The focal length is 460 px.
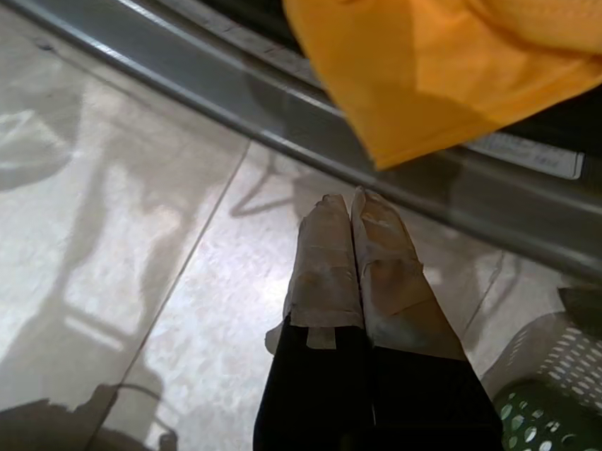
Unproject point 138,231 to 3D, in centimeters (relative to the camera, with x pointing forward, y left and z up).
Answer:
(53.4, 19.0, -0.7)

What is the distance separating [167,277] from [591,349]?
54.3 centimetres

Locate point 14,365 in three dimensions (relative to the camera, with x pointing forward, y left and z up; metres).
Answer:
(0.536, 0.337, -0.164)

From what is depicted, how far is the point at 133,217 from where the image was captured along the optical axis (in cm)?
53.3

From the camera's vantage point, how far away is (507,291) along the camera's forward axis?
56.4cm

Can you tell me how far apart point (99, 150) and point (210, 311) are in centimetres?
22.7

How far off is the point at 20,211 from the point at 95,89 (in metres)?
0.16

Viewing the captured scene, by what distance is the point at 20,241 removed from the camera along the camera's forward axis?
52.9cm

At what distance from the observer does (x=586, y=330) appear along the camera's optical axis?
0.56 metres

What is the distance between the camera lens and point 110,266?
21.06 inches

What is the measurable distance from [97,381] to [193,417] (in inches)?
4.75

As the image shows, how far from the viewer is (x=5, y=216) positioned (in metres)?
0.53

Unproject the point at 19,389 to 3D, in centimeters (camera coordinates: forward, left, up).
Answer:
(53.8, 33.2, -19.4)

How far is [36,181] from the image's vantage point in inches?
20.71

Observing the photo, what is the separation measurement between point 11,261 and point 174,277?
18.8cm

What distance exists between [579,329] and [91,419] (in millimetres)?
616

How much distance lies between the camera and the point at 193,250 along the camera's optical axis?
1.766 feet

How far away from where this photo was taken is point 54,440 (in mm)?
542
